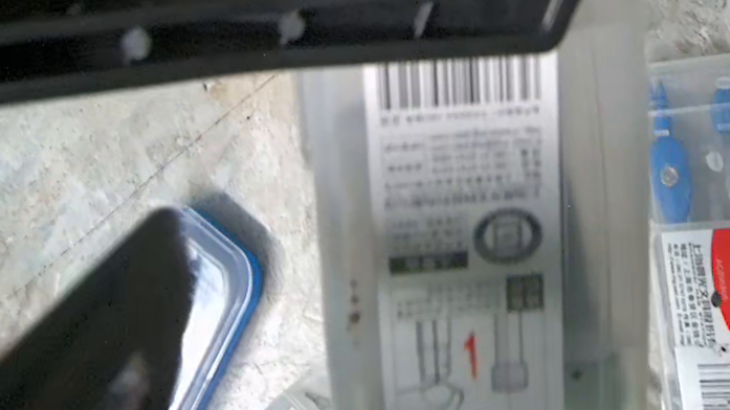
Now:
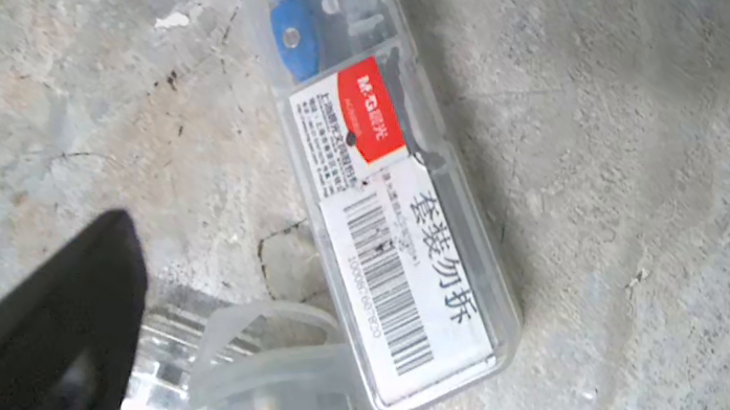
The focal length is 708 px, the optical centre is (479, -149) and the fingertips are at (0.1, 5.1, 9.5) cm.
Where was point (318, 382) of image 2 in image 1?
out of view
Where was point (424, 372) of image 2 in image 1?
out of view
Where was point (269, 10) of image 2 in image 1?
[651, 143]
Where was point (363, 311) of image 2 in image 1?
out of view
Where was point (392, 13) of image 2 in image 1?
out of view
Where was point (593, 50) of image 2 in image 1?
out of view
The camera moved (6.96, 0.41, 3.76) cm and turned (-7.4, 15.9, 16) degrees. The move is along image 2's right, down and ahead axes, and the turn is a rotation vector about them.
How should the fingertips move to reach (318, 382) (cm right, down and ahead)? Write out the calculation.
Match in image 1: out of view, so can't triangulate
Estimated depth: about 18.4 cm
Right of the camera: about -4.2 cm
Down from the camera: about 12.9 cm
Offset = (right, down, depth) - fingertips = (-4.2, 12.9, 18.4) - (0.1, 5.1, 9.5) = (-4.3, 7.8, 8.9) cm
Between the fingers? no
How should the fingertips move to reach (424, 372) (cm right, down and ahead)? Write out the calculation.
Match in image 1: out of view, so can't triangulate
Estimated depth: about 18.1 cm
Right of the camera: about -1.4 cm
Down from the camera: about 12.5 cm
Offset = (right, down, depth) - fingertips = (-1.4, 12.5, 18.1) - (0.1, 5.1, 9.5) = (-1.5, 7.4, 8.6) cm
Between the fingers? no
